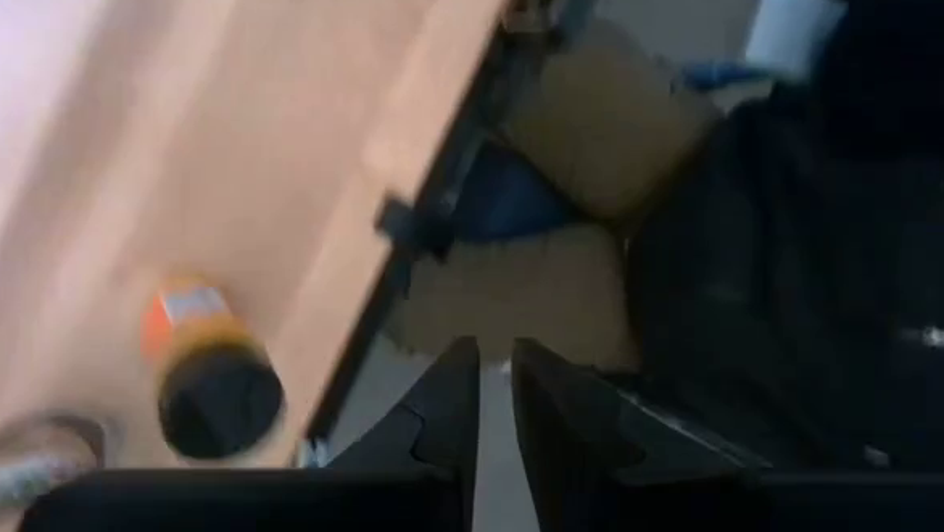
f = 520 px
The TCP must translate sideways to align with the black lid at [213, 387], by 92 mm to the left.
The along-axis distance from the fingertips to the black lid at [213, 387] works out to 65 mm.
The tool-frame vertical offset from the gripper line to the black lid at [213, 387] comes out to 48 mm down.
